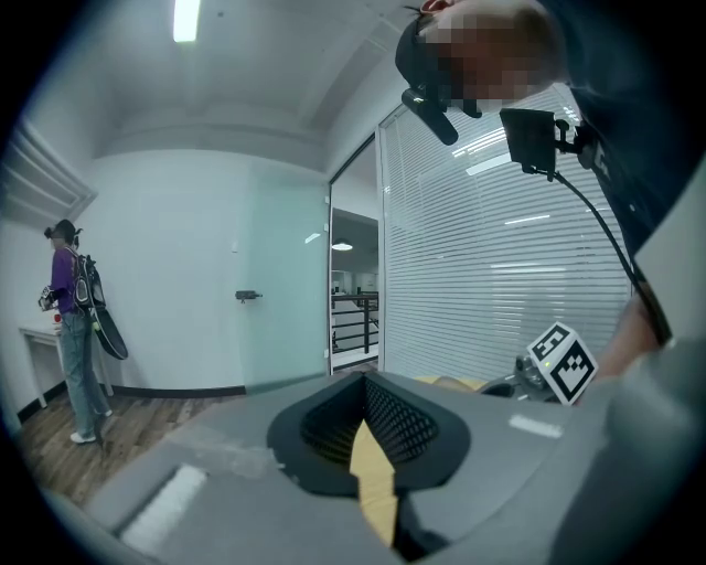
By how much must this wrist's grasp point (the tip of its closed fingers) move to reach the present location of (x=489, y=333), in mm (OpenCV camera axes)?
(500, 137, 419)

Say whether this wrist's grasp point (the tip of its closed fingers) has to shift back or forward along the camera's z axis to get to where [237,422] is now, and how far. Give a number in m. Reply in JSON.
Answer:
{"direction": "back", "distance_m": 0.060}

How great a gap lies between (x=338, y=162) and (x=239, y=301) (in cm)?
168.0

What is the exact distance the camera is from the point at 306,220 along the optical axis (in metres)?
1.61

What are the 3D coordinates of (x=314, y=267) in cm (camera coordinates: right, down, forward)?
(-43.2, -17.4, 165.8)

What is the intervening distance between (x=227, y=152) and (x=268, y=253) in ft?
3.96

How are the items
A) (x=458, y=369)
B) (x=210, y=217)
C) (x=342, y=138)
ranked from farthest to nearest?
(x=342, y=138), (x=210, y=217), (x=458, y=369)

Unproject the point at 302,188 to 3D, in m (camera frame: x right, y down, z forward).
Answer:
(-0.587, -1.042, 1.597)

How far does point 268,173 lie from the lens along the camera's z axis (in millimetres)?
1408

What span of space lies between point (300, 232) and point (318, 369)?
1.45m

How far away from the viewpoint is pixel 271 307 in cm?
142.0

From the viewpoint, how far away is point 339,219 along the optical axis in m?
2.35

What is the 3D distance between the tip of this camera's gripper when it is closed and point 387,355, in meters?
0.94

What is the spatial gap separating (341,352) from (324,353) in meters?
0.59

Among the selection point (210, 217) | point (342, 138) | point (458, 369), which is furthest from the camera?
point (342, 138)

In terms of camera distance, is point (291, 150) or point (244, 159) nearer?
point (244, 159)

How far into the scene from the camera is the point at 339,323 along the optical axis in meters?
2.21

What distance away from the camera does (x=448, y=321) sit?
0.67 metres

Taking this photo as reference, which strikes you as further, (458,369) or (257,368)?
(257,368)

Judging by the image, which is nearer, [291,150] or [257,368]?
[257,368]

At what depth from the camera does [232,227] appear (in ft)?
4.08

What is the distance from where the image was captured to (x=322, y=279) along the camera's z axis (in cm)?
170.5

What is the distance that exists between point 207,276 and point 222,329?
1.546 feet

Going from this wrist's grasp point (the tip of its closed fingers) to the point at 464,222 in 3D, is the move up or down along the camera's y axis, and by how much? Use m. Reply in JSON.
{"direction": "up", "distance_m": 0.320}

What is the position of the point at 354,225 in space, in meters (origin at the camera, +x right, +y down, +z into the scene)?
(-0.043, -0.957, 2.601)

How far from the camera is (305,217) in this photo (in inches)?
63.20

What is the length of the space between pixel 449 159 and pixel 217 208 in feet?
5.89
